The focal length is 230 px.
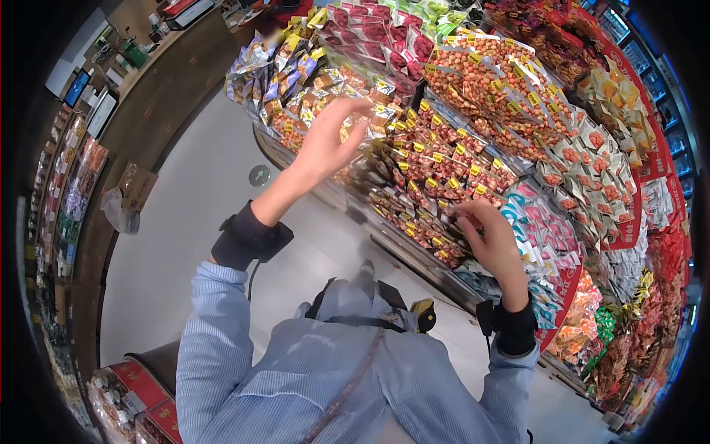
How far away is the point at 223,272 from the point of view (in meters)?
0.28

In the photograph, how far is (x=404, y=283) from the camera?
129.7 cm

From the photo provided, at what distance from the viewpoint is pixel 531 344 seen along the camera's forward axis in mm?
252

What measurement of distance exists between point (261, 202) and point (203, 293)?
14.7 centimetres

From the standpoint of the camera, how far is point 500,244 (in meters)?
0.24

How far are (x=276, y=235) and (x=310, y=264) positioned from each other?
50.66 inches

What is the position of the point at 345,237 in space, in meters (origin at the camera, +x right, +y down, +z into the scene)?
(-0.102, 0.067, 1.419)

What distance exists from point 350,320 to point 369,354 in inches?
5.89

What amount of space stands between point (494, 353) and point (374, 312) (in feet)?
0.83

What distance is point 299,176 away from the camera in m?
0.26

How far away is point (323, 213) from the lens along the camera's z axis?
1437mm

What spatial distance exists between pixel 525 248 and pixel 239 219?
1.744ft

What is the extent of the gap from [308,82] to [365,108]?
1.251 ft

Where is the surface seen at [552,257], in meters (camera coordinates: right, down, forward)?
(0.441, 0.070, 0.387)

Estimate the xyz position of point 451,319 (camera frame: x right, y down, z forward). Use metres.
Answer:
(0.554, 0.569, 1.252)

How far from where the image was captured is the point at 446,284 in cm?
64.0

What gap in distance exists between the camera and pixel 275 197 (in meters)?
0.27

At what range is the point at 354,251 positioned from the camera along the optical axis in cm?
141.0
